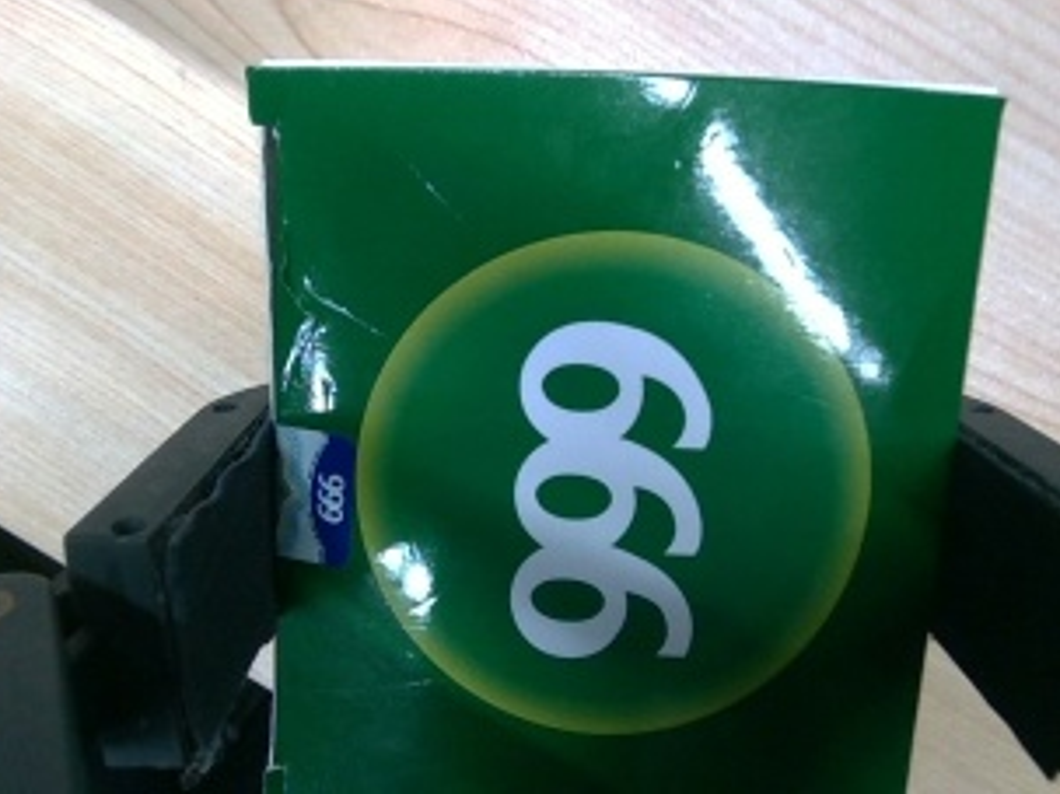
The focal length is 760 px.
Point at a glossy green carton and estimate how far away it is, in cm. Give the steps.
Location: (620, 306)
Opposite edges: (282, 426), (954, 430)
Size in pixels = √((954 - 282)² + (430 - 426)²) = 672 px
Physical size ≈ 7.2 cm
Distance = focal length × physical size / size in pixels = 760 × 7.2 / 672 = 8.1 cm
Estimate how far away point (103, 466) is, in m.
0.17
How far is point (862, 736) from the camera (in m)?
0.09
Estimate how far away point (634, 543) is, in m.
0.08
